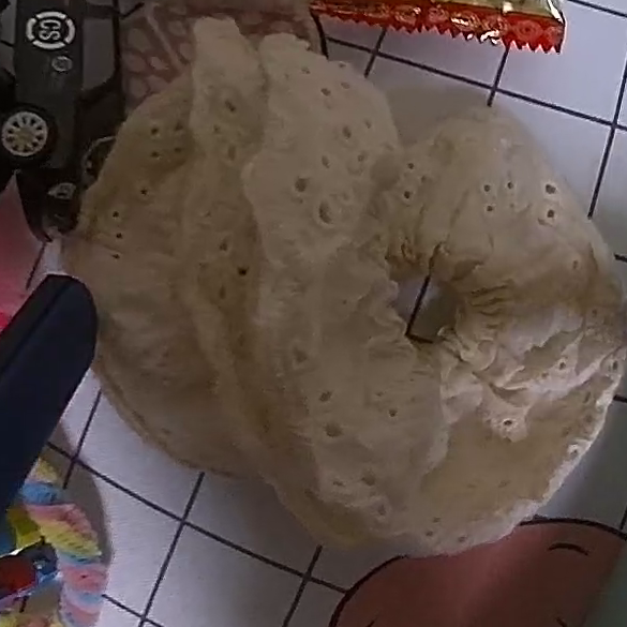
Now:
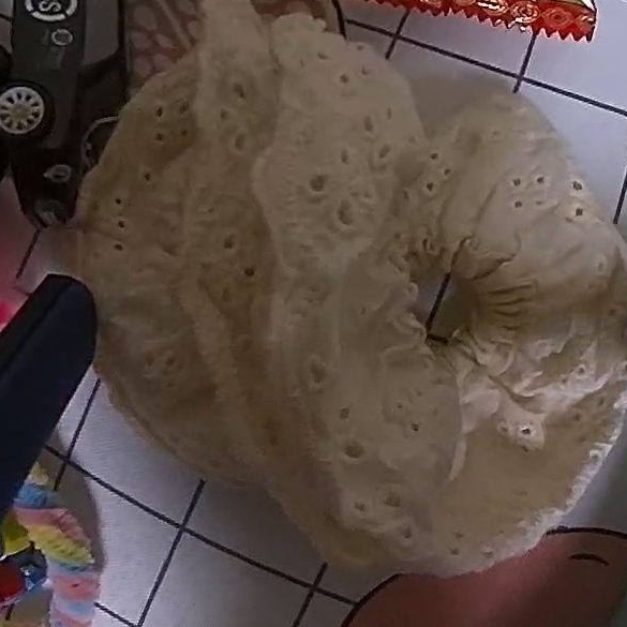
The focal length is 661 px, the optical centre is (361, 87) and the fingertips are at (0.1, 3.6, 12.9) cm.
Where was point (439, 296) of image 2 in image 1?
[421, 296]
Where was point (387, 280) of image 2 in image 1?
[367, 277]
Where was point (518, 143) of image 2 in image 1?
[491, 150]
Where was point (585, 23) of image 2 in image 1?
[554, 34]
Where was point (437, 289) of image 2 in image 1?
[418, 289]
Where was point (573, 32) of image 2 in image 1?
[543, 44]
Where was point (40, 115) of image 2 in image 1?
[44, 137]
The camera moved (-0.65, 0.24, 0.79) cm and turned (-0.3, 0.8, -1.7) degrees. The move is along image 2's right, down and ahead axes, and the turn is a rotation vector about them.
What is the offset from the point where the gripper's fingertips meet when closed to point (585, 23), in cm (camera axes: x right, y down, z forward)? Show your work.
Same point in image 1: (554, 34)
Lens distortion: too large to triangulate
Estimated depth ≈ 13.4 cm
Right of the camera ≈ 4.7 cm
Down from the camera ≈ -1.4 cm
From the fingertips = (right, down, depth) - fingertips = (4.7, -1.4, 13.4) - (0.1, 3.6, 12.9) = (4.6, -5.0, 0.5) cm
Would the fingertips close on that exact spot? no
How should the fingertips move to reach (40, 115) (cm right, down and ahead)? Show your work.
Same point in image 1: (44, 137)
Lens distortion: too large to triangulate
Estimated depth ≈ 11.3 cm
Right of the camera ≈ -6.0 cm
Down from the camera ≈ 0.5 cm
From the fingertips = (right, down, depth) - fingertips = (-6.0, 0.5, 11.3) - (0.1, 3.6, 12.9) = (-6.1, -3.1, -1.6) cm
Would the fingertips close on that exact spot? no
